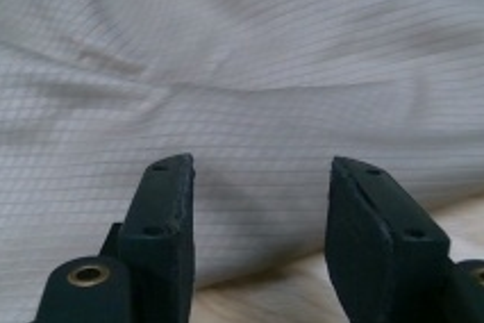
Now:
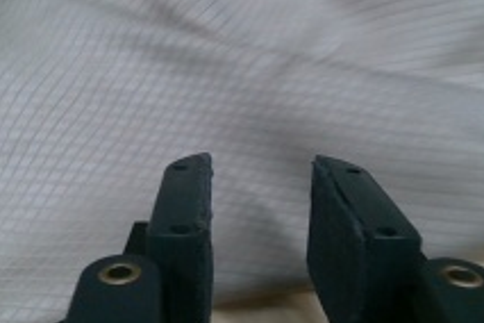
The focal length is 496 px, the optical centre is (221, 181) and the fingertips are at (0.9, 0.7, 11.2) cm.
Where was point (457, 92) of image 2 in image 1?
[339, 86]
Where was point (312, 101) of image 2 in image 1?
[215, 109]
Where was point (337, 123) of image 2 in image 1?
[240, 128]
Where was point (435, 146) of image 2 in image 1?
[325, 139]
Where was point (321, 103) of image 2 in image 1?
[223, 109]
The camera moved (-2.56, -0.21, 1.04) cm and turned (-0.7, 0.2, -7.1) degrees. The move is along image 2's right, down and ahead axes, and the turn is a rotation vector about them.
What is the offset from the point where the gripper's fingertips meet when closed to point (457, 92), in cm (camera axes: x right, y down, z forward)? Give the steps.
Match in image 1: (339, 86)
Lens distortion: small
Without the rotation = (339, 86) rotated by (0.7, -0.2, 7.1) degrees = (349, 95)
Disparity in x = 349 - 457 = -108 px
Pixels from centre = 349 - 221 = 128 px
Depth = (focal length * move right - pixels from centre * move ahead) / disparity = (496 * (-2.56) - 128 * 1.04) / (-108) = (-1269.76 - 133.12) / (-108) = -1402.88 / (-108) = 13.0 cm
Right of the camera = (x - centre x) * depth / focal length = (457 - 221) * 13.0 / 496 = 6.2 cm
Down from the camera = (y - centre y) * depth / focal length = (92 - 181) * 13.0 / 496 = -2.3 cm
From the fingertips = (right, down, depth) - fingertips = (6.2, -2.3, 13.0) - (0.9, 0.7, 11.2) = (5.3, -3.0, 1.8) cm
Between the fingers? no
